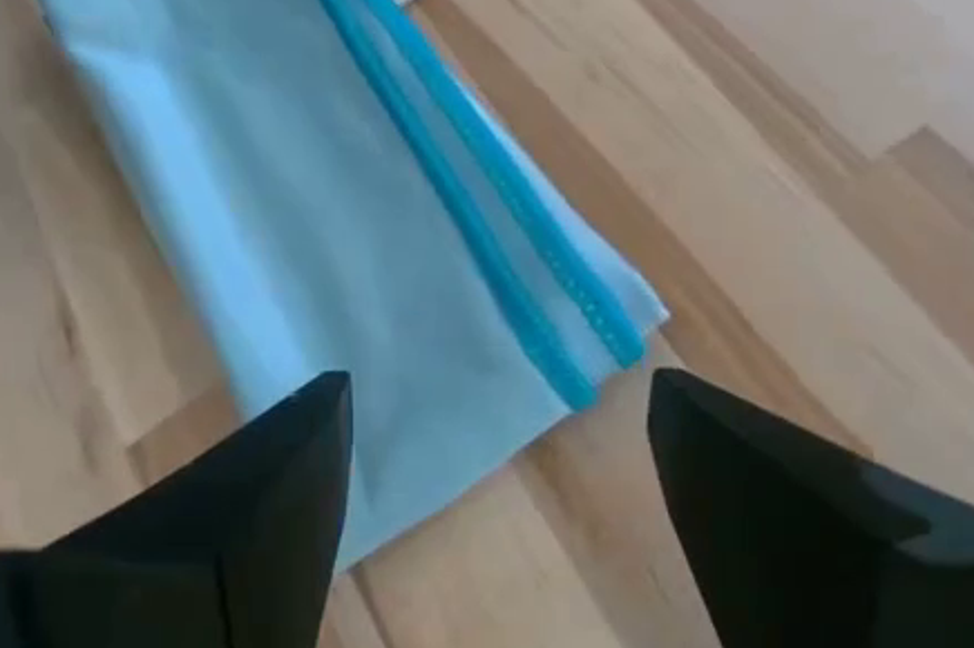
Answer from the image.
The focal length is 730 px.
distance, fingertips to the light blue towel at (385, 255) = 3.3 in
